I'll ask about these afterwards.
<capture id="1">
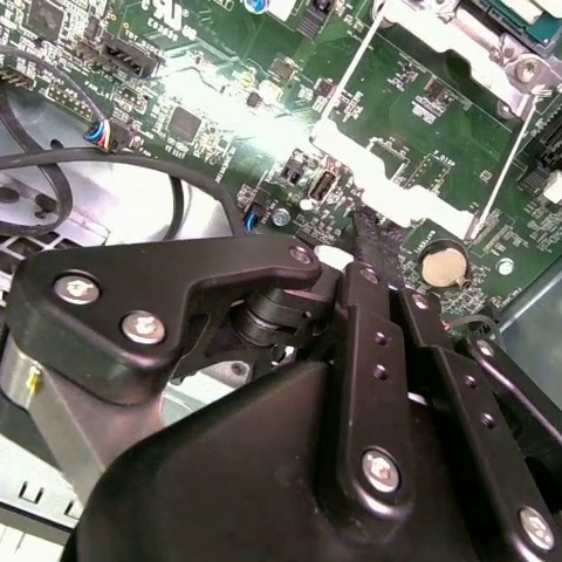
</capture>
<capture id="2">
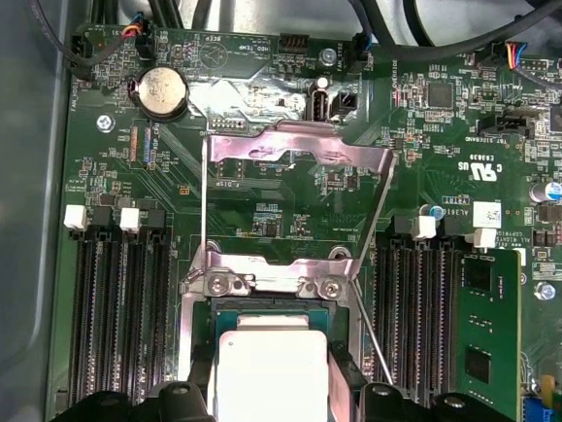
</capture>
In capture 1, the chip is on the left.
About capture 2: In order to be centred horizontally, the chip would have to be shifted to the left.
